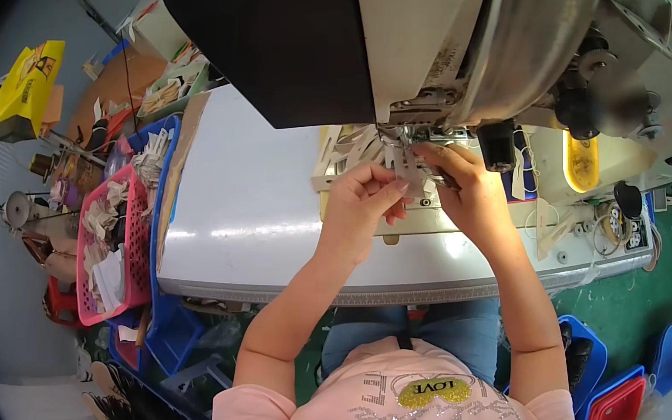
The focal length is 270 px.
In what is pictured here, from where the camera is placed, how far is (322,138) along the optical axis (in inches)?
18.77

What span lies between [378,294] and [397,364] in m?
0.12

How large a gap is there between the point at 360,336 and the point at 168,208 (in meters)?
0.51

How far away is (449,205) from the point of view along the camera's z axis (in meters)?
0.24

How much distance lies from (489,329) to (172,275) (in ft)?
2.27

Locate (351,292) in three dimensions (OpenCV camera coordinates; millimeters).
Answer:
(24, 133, 422)

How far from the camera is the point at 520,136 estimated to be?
38.7cm

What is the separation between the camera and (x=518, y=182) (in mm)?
376

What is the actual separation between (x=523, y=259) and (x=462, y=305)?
30.3cm

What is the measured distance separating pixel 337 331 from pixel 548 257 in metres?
0.46

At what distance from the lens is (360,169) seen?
26.8 centimetres

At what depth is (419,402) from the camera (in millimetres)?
216

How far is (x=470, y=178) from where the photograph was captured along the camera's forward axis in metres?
0.21

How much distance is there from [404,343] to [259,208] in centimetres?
65.8

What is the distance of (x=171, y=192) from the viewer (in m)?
0.55

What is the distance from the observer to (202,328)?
1.15 meters

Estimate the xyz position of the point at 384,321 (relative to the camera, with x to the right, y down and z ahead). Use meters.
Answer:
(0.101, 0.236, 0.529)

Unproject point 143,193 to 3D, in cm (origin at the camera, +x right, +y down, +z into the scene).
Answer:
(-55.8, -5.5, 62.3)
